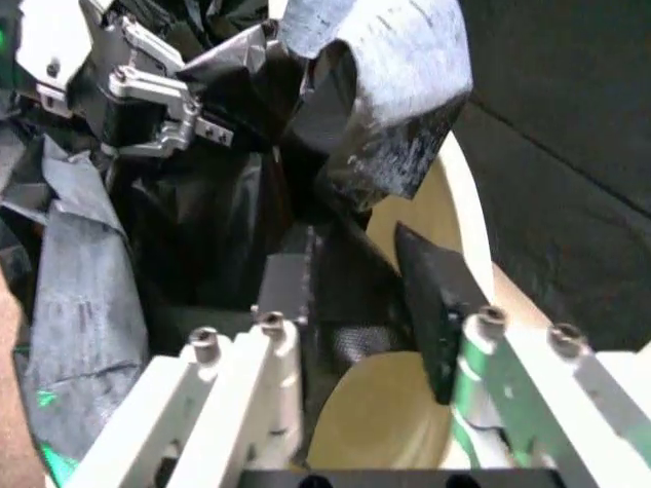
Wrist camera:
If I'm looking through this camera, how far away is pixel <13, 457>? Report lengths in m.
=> approximately 0.441 meters
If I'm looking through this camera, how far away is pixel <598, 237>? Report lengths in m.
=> approximately 0.304 meters
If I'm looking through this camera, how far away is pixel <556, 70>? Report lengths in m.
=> approximately 0.295 meters
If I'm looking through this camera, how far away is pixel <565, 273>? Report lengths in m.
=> approximately 0.333 meters
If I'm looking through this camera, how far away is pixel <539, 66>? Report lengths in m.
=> approximately 0.304 meters
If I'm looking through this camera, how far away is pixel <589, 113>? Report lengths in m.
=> approximately 0.285 meters
